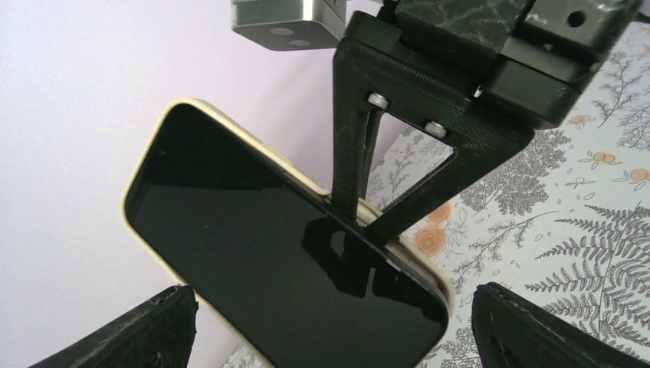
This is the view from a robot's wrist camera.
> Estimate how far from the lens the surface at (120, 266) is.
Approximately 36.1 cm
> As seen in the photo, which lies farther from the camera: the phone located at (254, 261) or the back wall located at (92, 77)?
The back wall
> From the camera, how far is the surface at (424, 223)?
Approximately 39.8 cm
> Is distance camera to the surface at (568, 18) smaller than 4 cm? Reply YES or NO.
NO
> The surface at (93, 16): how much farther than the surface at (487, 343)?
Approximately 21.5 cm
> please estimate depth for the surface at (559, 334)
Approximately 6.1 cm
